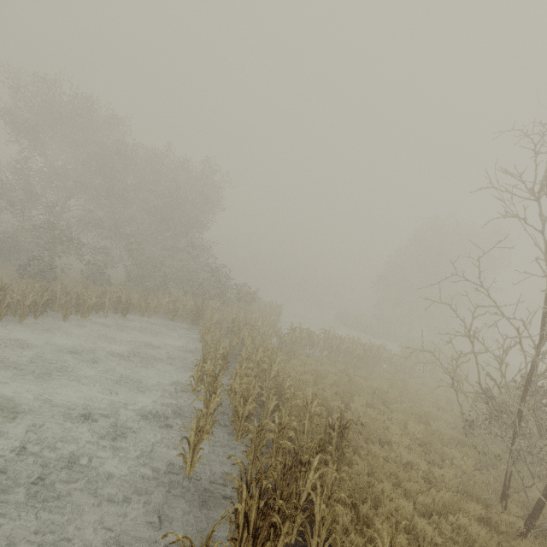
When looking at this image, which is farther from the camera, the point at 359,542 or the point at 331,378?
the point at 331,378

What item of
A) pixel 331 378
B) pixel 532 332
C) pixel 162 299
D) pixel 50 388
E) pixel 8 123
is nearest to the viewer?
pixel 50 388

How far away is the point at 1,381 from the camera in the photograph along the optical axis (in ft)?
27.5

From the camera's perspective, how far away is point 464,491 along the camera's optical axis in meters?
7.24

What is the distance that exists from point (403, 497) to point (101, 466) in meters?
7.41

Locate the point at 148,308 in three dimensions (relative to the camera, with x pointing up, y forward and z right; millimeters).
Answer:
(-2464, 19469, -8913)

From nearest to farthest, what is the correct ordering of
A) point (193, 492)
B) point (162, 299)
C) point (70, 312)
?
point (193, 492) → point (70, 312) → point (162, 299)

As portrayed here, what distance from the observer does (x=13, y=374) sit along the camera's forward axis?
349 inches

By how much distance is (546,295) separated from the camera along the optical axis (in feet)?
23.1

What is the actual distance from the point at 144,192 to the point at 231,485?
27.8 metres

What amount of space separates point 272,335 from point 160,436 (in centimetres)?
1222

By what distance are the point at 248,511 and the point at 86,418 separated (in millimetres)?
5720

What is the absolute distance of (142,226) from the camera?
24891mm

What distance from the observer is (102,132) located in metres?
27.4

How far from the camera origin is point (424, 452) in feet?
30.3

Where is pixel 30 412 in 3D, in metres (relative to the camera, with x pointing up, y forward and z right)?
(-3.72, 7.32, -6.50)

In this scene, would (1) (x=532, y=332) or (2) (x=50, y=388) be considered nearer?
(2) (x=50, y=388)

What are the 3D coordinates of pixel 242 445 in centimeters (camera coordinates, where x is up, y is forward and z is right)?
(-488, 775, -88)

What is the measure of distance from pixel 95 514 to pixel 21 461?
225 cm

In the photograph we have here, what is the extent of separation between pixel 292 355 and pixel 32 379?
11.6 m

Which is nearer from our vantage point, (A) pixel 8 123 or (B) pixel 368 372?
(B) pixel 368 372

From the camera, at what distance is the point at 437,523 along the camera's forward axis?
614 cm
